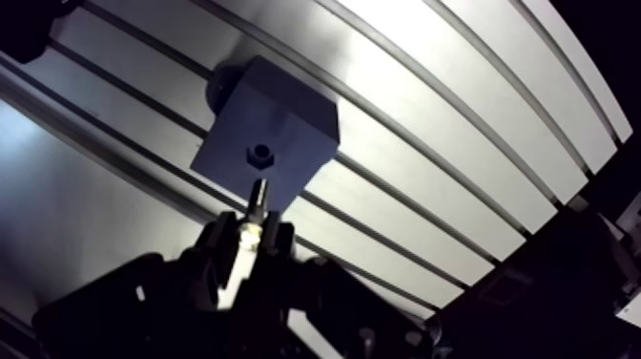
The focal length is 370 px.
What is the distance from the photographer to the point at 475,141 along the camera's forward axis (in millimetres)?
300

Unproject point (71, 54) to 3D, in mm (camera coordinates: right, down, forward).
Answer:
(-224, -123, 262)

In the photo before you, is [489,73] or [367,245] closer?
[489,73]

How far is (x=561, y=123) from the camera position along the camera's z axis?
28.3cm

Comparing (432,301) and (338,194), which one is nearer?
(338,194)

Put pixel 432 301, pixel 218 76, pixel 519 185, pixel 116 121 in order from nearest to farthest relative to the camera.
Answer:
pixel 218 76 < pixel 116 121 < pixel 519 185 < pixel 432 301

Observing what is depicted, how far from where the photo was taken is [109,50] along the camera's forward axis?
25.8 centimetres

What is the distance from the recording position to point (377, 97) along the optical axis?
0.923 ft

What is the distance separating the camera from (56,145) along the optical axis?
0.295 metres

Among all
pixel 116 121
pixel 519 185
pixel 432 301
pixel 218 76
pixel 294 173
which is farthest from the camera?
pixel 432 301

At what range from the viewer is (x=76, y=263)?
388 mm

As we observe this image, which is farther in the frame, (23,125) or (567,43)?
(23,125)

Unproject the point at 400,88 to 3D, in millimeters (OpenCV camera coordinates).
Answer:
(66, -80, 276)

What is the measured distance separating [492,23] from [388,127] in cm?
12.6

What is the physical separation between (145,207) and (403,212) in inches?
9.93

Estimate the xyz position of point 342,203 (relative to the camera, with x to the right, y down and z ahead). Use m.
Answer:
(0.024, 0.013, 0.340)

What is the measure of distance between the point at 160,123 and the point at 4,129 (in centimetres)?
20.0

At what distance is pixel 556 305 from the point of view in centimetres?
161.3

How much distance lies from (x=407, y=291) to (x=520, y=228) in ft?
0.494

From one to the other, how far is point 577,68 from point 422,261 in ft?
0.855

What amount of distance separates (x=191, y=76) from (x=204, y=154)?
3.32 inches

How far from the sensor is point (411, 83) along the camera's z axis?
10.77 inches

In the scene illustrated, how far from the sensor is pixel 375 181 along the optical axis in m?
0.333
